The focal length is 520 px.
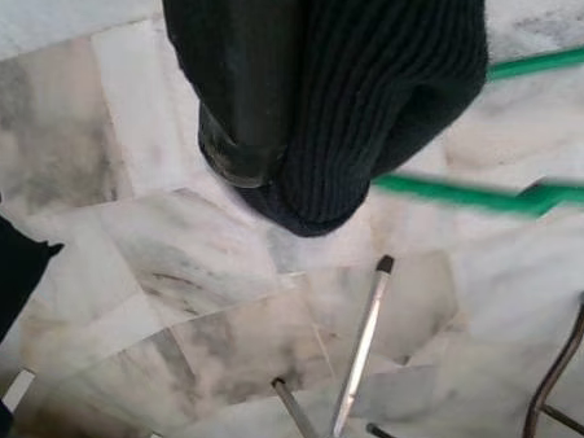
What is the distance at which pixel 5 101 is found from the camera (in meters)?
0.873

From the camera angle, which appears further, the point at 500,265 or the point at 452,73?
the point at 500,265

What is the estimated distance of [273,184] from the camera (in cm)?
8.5

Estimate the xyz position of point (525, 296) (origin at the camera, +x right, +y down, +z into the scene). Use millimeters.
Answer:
(451, 150, 1015)

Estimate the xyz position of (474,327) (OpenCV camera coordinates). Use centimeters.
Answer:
(37.3, 22.2, 106.8)

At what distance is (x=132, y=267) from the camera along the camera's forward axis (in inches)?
41.85

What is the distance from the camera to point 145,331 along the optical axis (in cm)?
117.4

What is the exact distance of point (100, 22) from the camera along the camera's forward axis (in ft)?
2.585

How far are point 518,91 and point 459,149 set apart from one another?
4.84 inches

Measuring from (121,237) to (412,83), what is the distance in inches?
40.22

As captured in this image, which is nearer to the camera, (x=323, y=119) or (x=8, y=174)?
(x=323, y=119)

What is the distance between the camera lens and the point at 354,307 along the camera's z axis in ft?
3.496

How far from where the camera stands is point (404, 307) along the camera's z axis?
3.454ft

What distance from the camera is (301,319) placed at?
1.098 metres

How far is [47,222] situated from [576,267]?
1027mm

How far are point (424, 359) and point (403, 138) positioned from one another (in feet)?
3.736

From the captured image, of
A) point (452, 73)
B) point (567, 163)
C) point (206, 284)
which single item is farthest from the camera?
point (206, 284)

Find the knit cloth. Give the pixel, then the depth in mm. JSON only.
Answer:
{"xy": [372, 66], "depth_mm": 63}
